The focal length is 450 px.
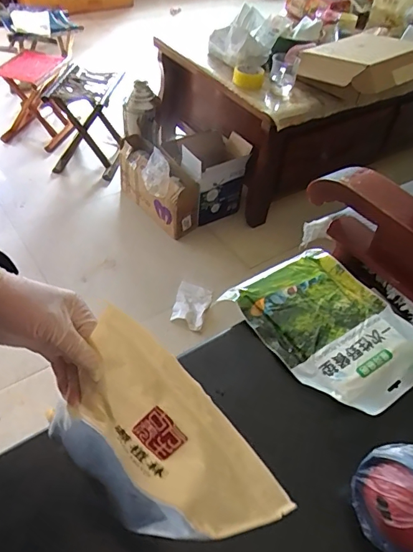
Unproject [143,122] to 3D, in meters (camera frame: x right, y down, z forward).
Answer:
(-0.246, -0.599, 1.728)

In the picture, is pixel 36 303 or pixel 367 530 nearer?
pixel 36 303

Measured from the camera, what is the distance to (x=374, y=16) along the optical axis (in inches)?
72.38

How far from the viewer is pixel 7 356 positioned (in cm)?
117.8

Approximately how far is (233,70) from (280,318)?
42.26 inches

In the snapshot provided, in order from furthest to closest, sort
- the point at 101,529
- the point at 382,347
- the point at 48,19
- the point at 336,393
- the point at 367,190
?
1. the point at 48,19
2. the point at 367,190
3. the point at 382,347
4. the point at 336,393
5. the point at 101,529

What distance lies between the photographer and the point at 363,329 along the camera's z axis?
0.76m

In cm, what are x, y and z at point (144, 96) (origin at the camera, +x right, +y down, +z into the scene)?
(-23.9, -69.4, 171.1)

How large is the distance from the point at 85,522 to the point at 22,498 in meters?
0.09

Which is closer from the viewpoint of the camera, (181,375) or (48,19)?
(181,375)

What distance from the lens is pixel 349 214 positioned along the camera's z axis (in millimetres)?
1089

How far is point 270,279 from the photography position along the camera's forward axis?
2.661 ft

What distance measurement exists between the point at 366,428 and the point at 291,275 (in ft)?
0.94

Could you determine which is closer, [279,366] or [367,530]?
[367,530]

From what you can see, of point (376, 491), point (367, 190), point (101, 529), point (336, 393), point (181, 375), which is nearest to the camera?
point (181, 375)

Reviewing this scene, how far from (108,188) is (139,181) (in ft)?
0.71

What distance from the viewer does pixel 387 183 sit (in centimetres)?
96.2

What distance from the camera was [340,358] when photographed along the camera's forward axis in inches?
28.18

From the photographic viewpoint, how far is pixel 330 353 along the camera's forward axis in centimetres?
71.6

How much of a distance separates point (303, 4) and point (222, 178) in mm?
1015

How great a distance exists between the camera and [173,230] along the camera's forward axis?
167.3 cm

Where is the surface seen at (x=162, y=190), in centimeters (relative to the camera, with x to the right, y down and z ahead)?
(-15.4, -30.2, 157.2)

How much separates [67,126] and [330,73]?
118.9cm
